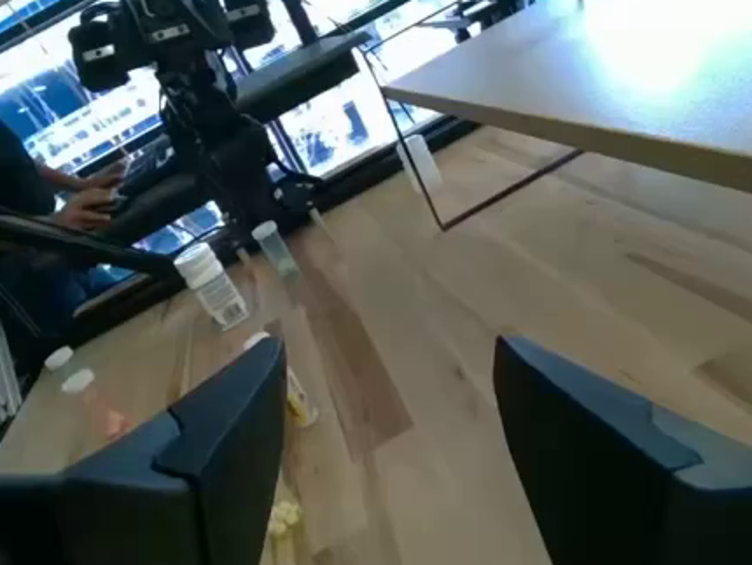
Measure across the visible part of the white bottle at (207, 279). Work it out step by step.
Actual span: about 8.8 cm
Edges: (189, 250), (235, 324)
Span in pixels = sqrt((235 - 189)^2 + (324 - 250)^2) = 87 px
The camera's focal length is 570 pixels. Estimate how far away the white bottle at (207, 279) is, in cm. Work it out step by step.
Depth = focal length * actual span / span in pixels = 570 * 8.8 / 87 = 57.7 cm
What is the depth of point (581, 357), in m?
0.326
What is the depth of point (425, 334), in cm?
41.3
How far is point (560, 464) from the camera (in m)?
0.081
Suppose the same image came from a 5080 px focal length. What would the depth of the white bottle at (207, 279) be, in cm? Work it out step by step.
Depth = focal length * actual span / span in pixels = 5080 * 8.8 / 87 = 513.8 cm
